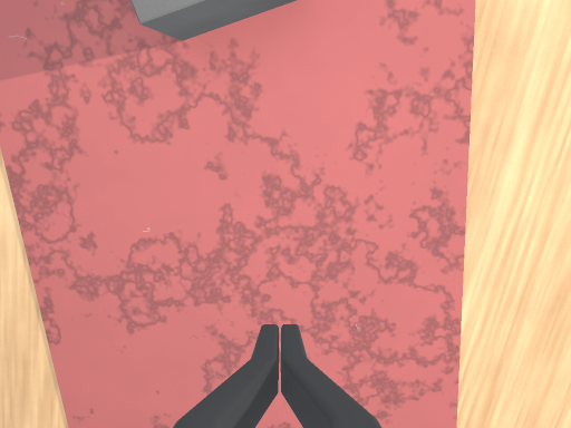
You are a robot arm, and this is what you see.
> For the log: distance between the point at (413, 312) and the point at (336, 59) (centimetres)? Leave out the unit.
14.6
> Compute the norm of the vector from the point at (299, 79) to the point at (419, 242). In centimetres, please. Leave out the unit.
10.8
> How far away does the point at (182, 192) sit from the point where this was shot (centimetres)? Leave out the unit.
23.9
> How much distance separates the camera from the point at (299, 79) (centimetres)? Leave out the unit.
22.1
> Find the distance between the point at (417, 219) and the camera. In centimetres, please. Leave out the unit.
23.9
> which one closer to camera, the point at (336, 59) or the point at (413, 312)?
point at (336, 59)
